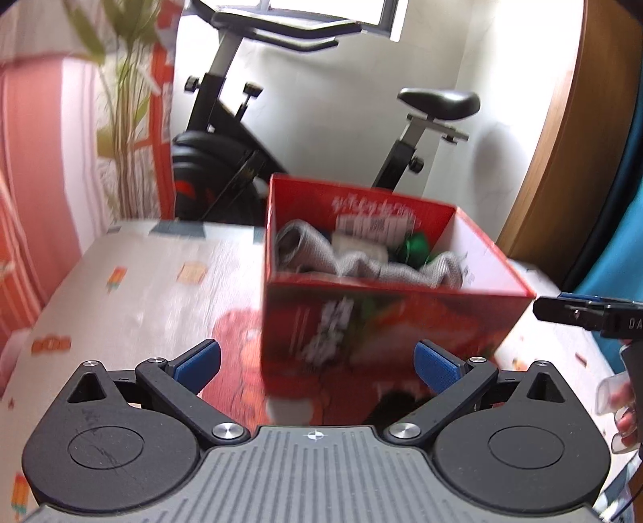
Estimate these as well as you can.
The z-distance from the camera to the surface at (566, 287) is 71 cm.
The depth of the surface at (488, 256) is 38 cm.
Depth comparison of the surface at (75, 201) and the surface at (98, 434): the farther is the surface at (75, 201).
The image puts the surface at (537, 91) at a depth of 51 cm.
Of the surface at (136, 320) and the surface at (200, 283), the camera is farther from the surface at (200, 283).
The straight-line distance between the surface at (136, 320) and the surface at (98, 434) is 32 cm.
